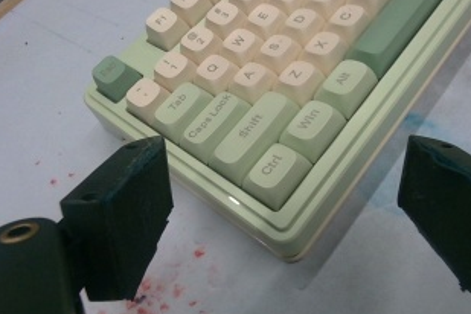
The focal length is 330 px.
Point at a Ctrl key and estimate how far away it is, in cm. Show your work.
Location: (281, 169)
Edges: (258, 198), (294, 151)
Size in pixels = sqrt((294 - 258)^2 + (198 - 151)^2) = 59 px
Actual size: about 2.2 cm
Distance = focal length * actual size / size in pixels = 330 * 2.2 / 59 = 12.3 cm
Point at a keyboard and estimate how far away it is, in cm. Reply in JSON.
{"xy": [273, 81], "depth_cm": 14.5}
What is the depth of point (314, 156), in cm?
12.6
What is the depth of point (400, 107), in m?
0.138
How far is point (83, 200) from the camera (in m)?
0.073
